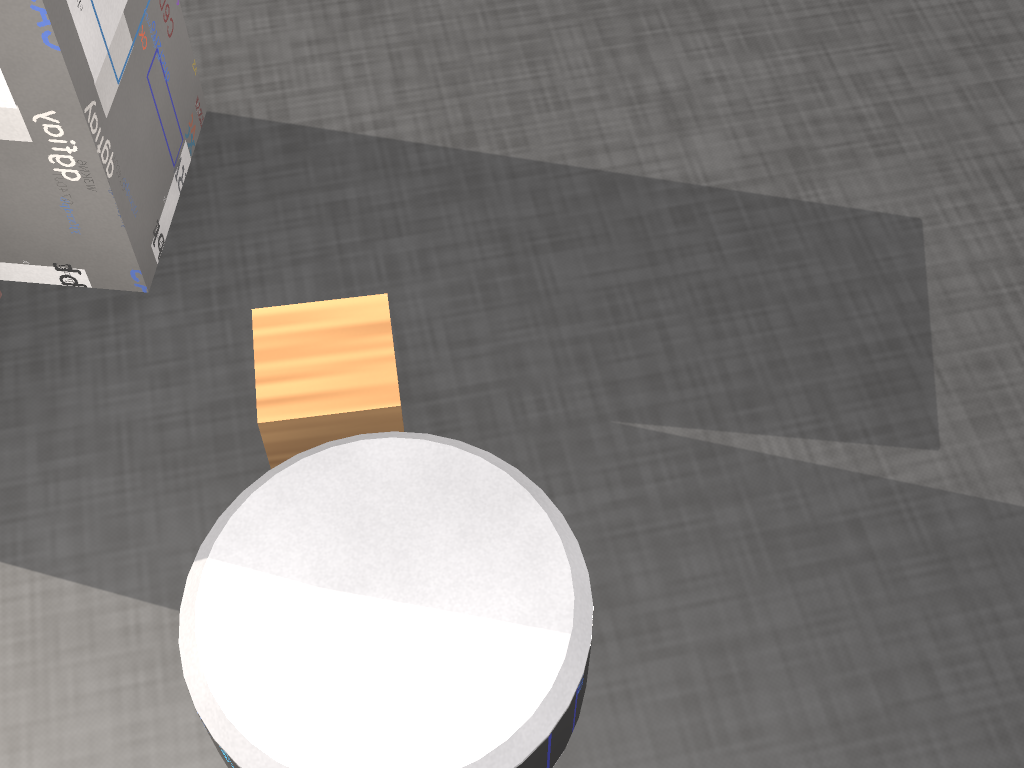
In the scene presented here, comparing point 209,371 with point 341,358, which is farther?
point 209,371

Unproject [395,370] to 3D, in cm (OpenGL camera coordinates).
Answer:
(-2.7, 0.3, -31.2)

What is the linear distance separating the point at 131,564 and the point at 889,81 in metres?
0.258

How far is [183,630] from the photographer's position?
277 mm

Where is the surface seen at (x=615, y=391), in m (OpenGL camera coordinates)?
(0.026, -0.002, -0.347)

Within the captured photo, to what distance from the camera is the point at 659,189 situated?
0.385 m

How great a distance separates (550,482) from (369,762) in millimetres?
95

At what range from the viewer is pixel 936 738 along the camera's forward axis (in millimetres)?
297

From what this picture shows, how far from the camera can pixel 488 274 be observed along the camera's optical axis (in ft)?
1.209

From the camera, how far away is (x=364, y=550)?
0.283m

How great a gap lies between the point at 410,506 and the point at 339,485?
1.6cm

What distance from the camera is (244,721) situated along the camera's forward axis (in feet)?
0.863

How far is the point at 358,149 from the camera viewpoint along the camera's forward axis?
394 mm

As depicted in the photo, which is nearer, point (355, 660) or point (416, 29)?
point (355, 660)

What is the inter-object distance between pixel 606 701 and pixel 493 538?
1.90 inches

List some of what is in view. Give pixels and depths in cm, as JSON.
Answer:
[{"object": "can", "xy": [389, 613], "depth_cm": 27.6}]

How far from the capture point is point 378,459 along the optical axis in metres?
0.296

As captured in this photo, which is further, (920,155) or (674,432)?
(920,155)
